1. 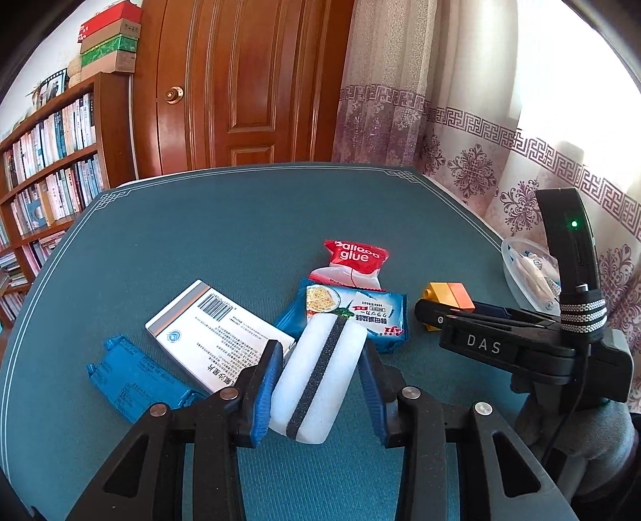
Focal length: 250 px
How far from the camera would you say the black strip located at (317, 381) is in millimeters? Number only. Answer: 96
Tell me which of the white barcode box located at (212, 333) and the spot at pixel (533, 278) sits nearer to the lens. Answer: white barcode box located at (212, 333)
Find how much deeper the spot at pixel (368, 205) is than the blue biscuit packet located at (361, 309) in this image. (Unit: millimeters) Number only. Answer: 184
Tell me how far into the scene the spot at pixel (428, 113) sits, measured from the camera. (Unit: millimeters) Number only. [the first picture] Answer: 525
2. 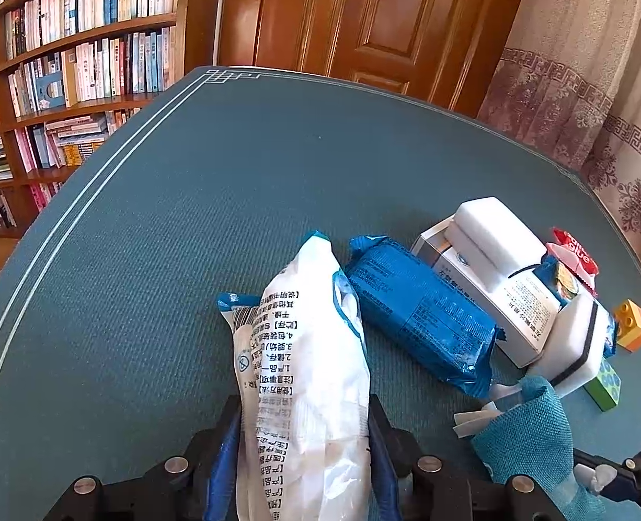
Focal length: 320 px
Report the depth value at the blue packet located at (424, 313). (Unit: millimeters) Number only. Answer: 143
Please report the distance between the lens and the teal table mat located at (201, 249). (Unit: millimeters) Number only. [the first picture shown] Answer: 254
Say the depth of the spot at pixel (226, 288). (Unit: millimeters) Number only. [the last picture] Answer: 158
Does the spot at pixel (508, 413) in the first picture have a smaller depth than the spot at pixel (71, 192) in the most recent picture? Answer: yes
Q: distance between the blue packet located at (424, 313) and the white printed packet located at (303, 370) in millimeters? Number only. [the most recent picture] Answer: 76
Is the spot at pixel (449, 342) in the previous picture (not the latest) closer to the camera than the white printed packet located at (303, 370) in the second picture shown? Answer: no
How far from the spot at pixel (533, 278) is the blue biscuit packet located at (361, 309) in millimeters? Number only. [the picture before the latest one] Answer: 247
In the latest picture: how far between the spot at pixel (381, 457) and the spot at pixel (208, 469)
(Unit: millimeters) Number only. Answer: 49
